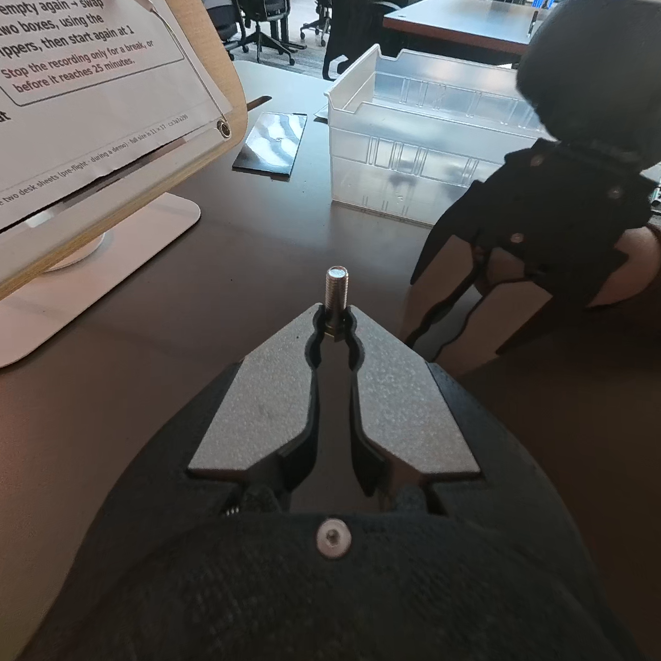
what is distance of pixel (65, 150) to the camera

about 0.162 meters

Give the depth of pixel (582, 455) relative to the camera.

about 0.188 meters

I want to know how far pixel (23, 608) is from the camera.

about 0.132 meters

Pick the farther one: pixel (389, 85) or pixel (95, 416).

pixel (389, 85)

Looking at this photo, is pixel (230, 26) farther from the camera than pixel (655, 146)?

yes

